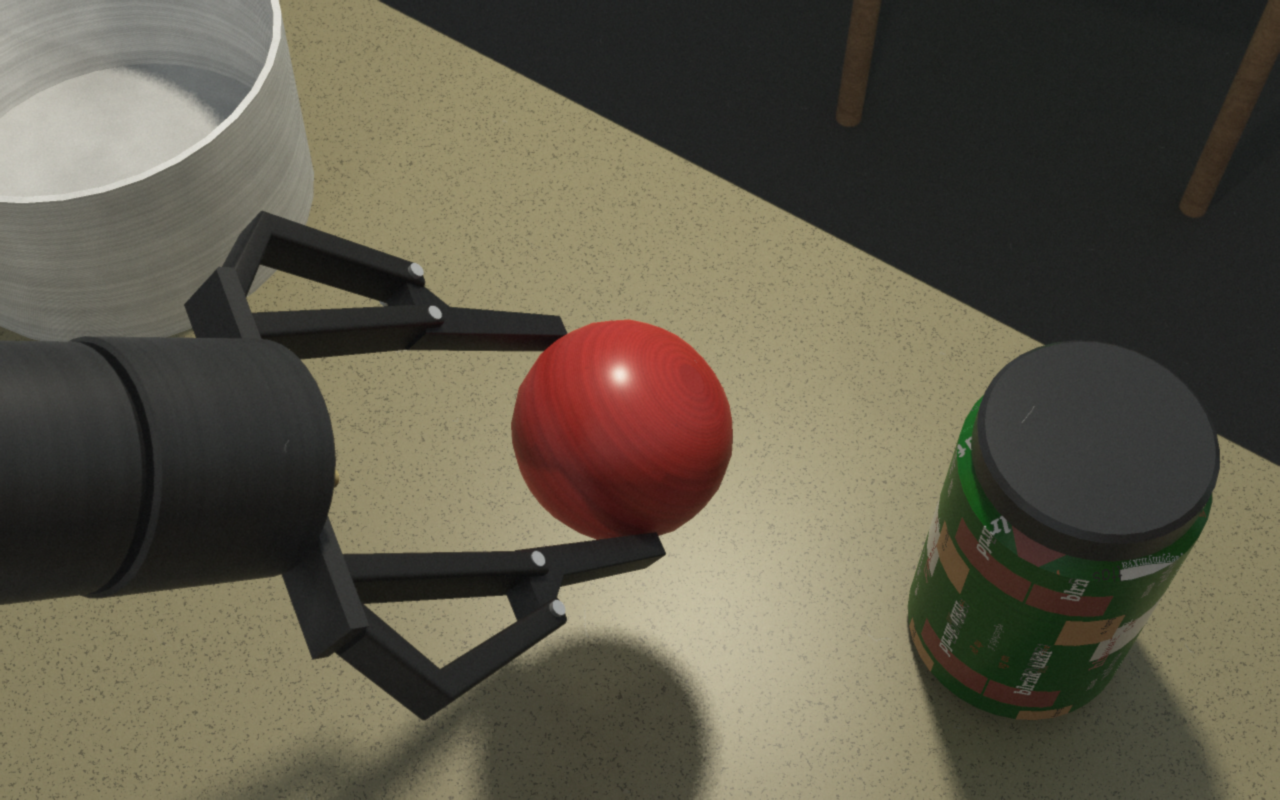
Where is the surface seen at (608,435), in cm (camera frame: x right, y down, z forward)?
(-0.9, 1.0, 47.0)

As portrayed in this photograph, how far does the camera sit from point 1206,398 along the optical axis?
1560 millimetres

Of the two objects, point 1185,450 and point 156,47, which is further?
point 156,47

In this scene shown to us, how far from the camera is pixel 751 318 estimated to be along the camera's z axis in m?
0.68

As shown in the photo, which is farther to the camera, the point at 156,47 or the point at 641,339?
the point at 156,47

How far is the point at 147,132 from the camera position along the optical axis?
2.389ft

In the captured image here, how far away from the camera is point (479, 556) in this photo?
427 millimetres

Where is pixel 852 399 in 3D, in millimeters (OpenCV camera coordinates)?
(87, 0, 653)

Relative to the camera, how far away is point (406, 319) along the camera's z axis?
457 mm

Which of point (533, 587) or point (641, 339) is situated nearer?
point (533, 587)

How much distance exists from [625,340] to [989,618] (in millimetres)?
154

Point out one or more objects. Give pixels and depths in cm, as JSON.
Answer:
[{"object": "jar", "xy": [1060, 526], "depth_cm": 46.9}]

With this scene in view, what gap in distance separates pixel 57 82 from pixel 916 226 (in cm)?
109.2

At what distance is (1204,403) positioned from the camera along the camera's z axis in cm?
155.6

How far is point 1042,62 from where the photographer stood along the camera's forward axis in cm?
181.4

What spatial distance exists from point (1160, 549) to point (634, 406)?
6.45 inches

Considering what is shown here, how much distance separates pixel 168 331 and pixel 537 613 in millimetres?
302

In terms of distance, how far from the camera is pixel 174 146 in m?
0.72
